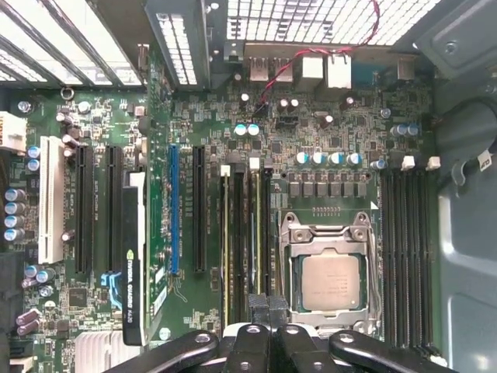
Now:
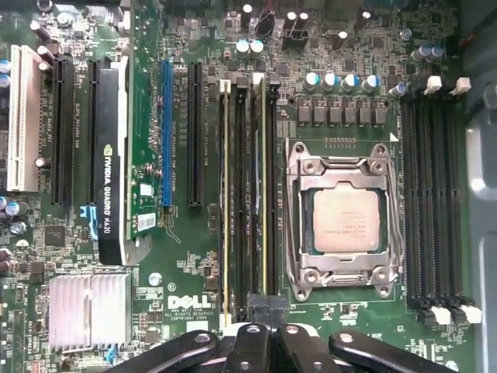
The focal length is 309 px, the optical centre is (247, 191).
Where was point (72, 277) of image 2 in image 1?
[94, 335]
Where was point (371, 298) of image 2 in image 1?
hidden
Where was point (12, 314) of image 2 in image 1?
[42, 365]
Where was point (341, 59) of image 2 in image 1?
[328, 136]
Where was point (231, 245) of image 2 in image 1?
[231, 303]
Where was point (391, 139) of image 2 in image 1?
[372, 207]
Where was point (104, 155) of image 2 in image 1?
[127, 258]
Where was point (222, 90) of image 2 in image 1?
[222, 174]
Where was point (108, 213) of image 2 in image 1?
[130, 306]
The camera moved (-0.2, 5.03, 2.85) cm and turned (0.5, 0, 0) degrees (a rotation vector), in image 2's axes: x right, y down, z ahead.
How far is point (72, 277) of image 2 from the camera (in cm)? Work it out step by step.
Match in image 1: (94, 335)
Lens distortion: small
With the camera's turn undone = (94, 335) rotated by (-0.5, 0, 0) degrees = (93, 338)
Disparity in y = 338 - 277 = 61 px
Pixels from centre = 338 - 191 = 147 px
Depth = (focal length * move down - pixels from centre * move ahead) / disparity = (309 * 5.03 - 147 * 2.85) / 61 = (1554.27 - 418.95) / 61 = 1135.32 / 61 = 18.6 cm
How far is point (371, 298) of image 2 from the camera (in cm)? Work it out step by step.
Match in image 1: hidden, so can't triangulate
Estimated depth ≈ 20.2 cm
